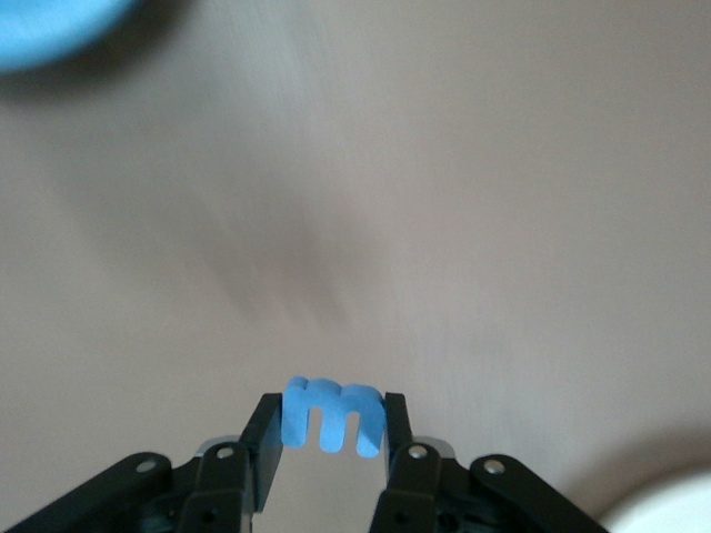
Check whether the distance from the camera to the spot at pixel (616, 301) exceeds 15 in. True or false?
False
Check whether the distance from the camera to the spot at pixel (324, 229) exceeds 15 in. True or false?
False
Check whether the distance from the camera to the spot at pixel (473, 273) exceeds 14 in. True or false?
False
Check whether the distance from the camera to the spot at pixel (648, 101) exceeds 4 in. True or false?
True
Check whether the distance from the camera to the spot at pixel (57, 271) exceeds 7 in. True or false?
True
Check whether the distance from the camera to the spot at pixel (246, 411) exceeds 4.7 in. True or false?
True
